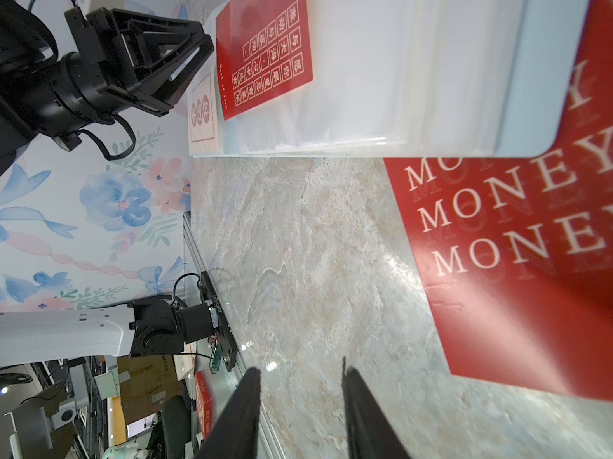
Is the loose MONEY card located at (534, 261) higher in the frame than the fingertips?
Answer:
yes
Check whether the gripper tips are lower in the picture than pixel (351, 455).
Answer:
no
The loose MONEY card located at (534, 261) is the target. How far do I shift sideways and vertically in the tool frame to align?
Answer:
9.0 cm to the right, 3.2 cm up
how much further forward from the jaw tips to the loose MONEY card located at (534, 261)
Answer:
roughly 2.6 cm
